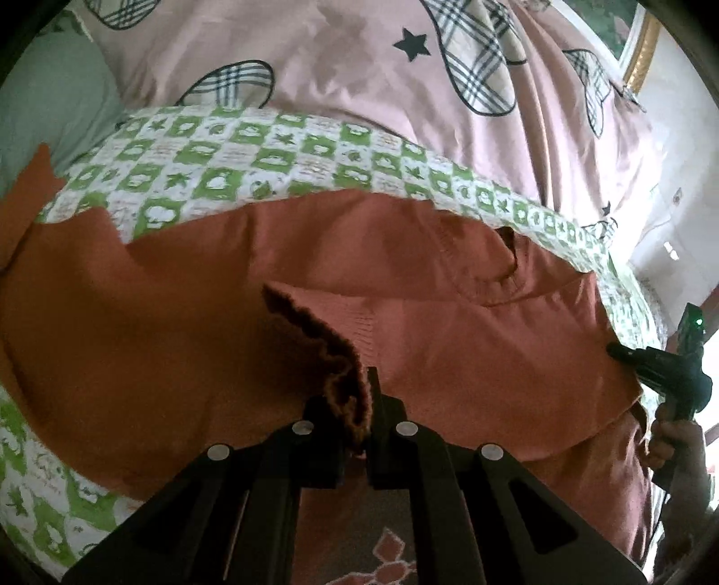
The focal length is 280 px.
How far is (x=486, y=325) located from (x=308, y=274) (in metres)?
0.160

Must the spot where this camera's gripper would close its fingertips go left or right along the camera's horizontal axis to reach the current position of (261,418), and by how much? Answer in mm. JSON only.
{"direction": "left", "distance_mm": 44}

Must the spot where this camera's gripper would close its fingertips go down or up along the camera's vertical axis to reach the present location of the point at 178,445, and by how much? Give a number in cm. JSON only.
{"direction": "down", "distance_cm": 3.3}

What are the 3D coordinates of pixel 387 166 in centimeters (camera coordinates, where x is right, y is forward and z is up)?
(4.0, 29.9, 16.2)

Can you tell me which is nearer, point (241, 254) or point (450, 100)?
point (241, 254)

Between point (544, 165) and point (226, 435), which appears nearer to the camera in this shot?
point (226, 435)

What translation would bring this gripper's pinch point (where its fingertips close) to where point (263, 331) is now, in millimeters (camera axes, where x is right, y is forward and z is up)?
(-49, 14, 19)

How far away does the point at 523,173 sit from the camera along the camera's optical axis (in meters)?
0.371

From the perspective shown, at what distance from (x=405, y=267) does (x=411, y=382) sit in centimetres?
9.3

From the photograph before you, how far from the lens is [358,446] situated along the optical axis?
75 millimetres

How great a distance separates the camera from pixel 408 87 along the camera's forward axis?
0.266 m

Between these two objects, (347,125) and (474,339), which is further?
(347,125)

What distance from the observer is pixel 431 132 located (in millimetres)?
326

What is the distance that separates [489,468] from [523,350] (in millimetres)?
212

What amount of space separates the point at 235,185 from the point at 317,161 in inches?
3.66

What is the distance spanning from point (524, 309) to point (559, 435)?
0.139 meters

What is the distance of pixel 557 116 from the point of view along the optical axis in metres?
0.285

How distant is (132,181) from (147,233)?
74mm

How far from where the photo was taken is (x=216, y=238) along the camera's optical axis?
0.554ft

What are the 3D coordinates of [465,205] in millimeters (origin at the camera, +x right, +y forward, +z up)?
(146, 326, 128)

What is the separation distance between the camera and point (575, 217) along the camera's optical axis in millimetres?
439

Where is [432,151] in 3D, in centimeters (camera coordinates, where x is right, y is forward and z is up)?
(11.5, 35.2, 22.2)

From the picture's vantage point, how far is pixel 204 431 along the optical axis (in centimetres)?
10.9

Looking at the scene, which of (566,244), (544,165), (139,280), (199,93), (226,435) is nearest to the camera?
(226,435)

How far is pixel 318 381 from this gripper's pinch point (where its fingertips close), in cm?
1.9

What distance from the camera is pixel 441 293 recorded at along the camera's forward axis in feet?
0.719

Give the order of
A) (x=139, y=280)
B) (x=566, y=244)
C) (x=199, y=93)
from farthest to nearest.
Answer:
1. (x=566, y=244)
2. (x=199, y=93)
3. (x=139, y=280)
